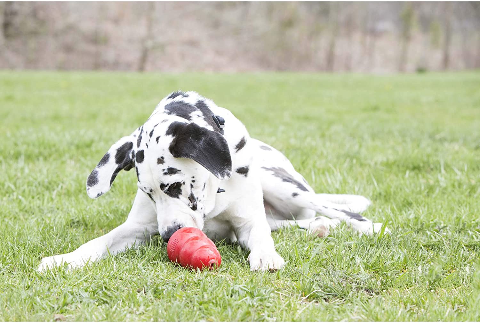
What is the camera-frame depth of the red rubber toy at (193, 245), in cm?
277.9
